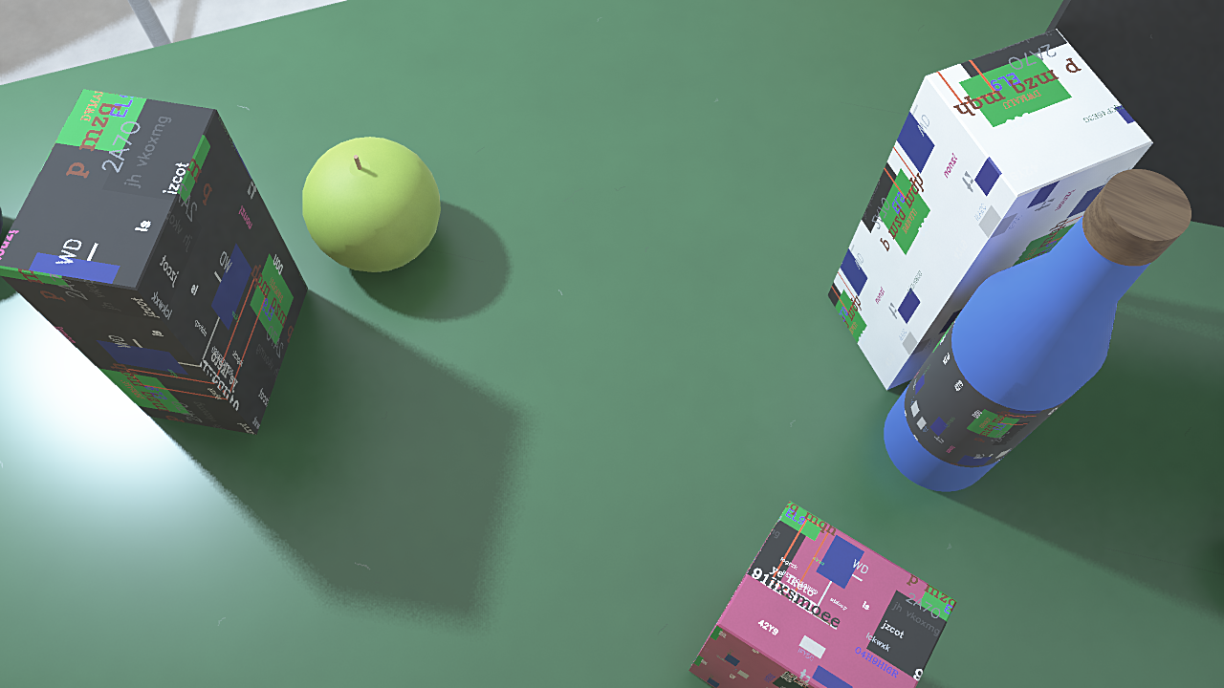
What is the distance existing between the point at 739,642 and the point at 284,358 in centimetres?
31.5

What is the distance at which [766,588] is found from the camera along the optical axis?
392mm

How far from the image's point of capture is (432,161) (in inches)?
24.77

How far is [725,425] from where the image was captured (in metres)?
0.554

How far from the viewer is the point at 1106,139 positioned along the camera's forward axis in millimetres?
407

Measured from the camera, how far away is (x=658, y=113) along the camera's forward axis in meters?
0.650

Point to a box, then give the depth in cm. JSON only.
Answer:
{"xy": [822, 615], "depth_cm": 38.8}

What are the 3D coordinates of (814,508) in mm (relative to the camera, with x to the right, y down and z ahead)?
(109, 89, 534)

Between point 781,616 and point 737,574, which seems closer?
point 781,616

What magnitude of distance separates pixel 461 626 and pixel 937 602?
0.775ft

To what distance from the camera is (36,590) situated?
19.92 inches

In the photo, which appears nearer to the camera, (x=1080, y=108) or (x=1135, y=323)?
(x=1080, y=108)

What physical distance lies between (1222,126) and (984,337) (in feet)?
0.552

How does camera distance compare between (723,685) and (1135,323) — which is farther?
(1135,323)

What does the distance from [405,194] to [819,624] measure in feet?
1.029

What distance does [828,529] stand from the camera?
40.3cm

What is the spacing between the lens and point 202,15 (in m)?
1.673

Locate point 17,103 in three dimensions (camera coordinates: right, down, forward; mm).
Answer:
(-384, -155, 642)
